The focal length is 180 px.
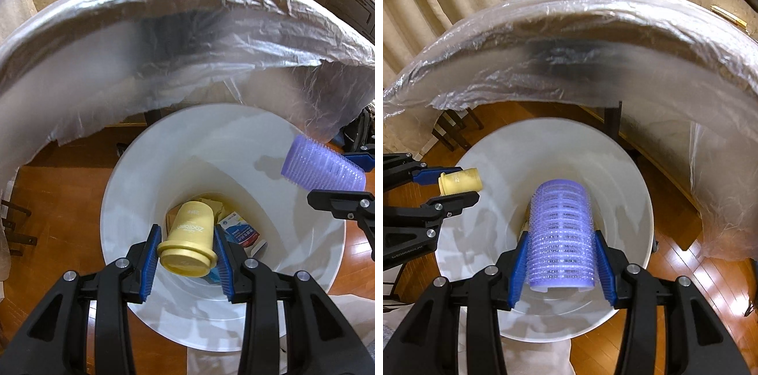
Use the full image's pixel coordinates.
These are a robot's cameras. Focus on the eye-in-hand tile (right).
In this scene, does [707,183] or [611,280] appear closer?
[611,280]

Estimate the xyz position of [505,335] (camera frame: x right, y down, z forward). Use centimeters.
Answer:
(-6.6, 15.2, 12.6)

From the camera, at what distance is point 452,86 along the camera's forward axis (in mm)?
98

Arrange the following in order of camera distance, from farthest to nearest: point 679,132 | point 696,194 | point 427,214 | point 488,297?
point 679,132 > point 696,194 > point 427,214 > point 488,297

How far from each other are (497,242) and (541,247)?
24.5cm

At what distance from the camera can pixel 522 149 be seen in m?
0.243

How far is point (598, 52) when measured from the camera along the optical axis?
6.2 centimetres

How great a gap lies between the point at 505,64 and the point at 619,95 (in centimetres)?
6.6

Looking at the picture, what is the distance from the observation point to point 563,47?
65 mm

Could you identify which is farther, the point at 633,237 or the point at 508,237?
the point at 508,237

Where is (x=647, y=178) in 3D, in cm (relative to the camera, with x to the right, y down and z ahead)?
(39.7, -4.9, 86.2)

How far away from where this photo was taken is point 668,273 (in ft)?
2.287

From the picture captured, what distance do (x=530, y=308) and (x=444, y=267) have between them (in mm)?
126

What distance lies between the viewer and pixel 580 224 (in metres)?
0.104

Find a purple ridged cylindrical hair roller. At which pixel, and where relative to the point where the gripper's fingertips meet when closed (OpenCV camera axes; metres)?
(560,233), offset (-0.001, -0.016, -0.031)

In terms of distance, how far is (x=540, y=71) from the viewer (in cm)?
7.8

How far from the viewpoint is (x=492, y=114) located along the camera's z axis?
1.202 m

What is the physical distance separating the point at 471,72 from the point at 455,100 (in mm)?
32
